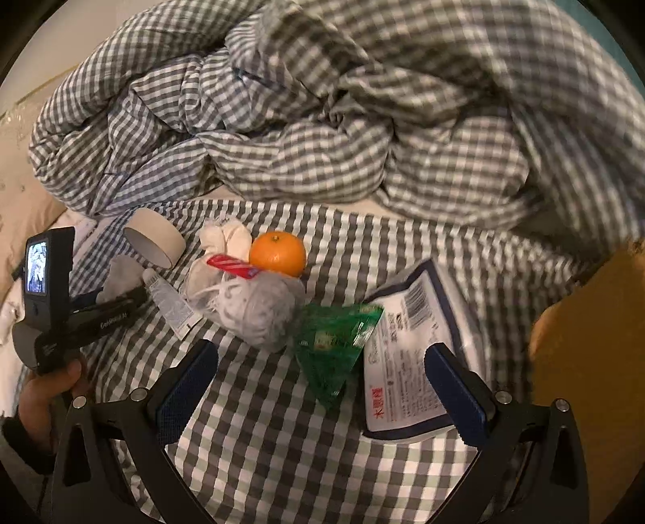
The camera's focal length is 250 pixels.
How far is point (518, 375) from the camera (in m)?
0.16
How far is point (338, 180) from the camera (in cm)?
28.1
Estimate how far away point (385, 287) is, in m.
0.20
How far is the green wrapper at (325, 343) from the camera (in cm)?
17.8
